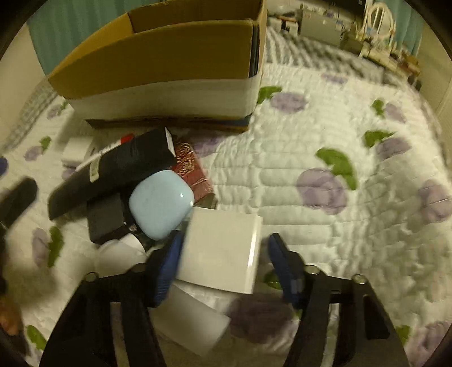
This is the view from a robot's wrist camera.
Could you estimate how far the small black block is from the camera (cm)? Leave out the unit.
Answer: 11
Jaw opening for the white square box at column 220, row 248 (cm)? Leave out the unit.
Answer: 5
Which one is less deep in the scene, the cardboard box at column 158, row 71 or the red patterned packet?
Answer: cardboard box
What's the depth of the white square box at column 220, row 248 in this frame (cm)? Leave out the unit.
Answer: 10
